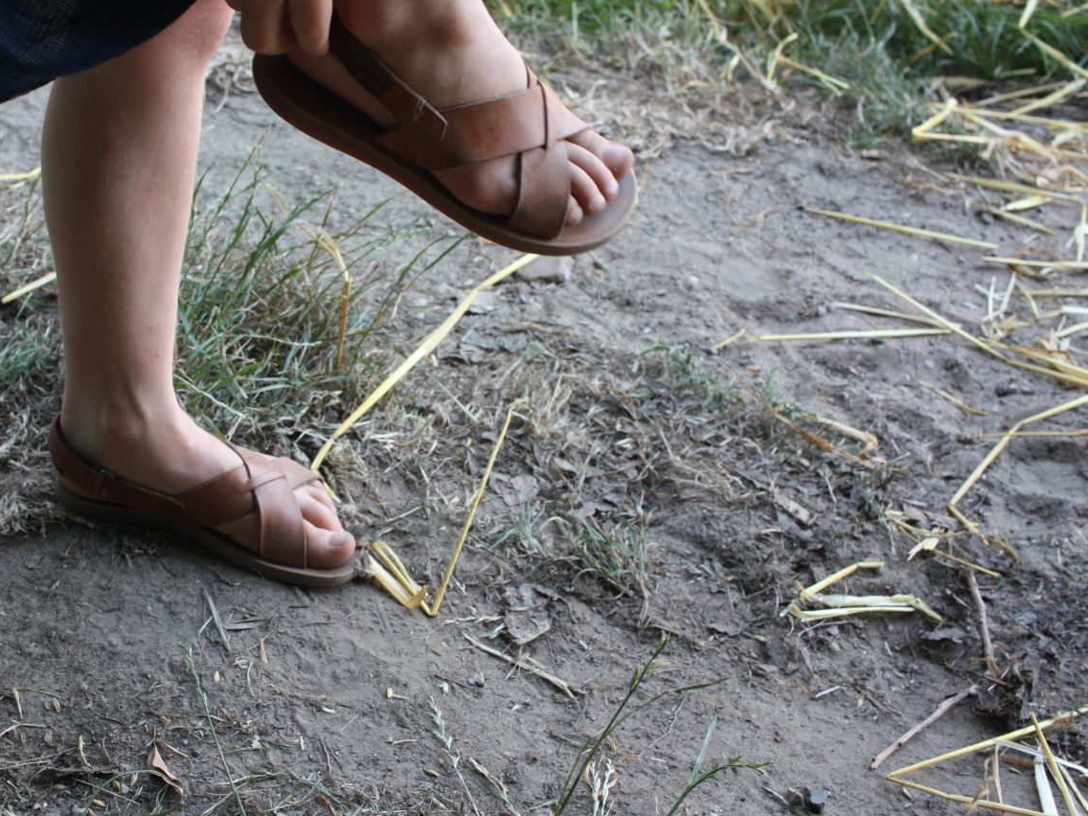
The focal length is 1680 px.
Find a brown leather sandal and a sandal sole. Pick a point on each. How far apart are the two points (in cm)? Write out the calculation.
Brown leather sandal: at (451, 146), depth ≈ 72.2 cm
Sandal sole: at (419, 182), depth ≈ 74.3 cm
Difference in the image plane ≈ 1.9 cm
Depth difference = 74.3 − 72.2 = 2.1 cm
Total distance = √(difference in the image plane² + depth difference²) = √(1.9² + 2.1²) = 2.8 cm
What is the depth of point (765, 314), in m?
1.097
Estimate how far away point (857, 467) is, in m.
0.961
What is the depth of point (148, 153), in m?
0.740
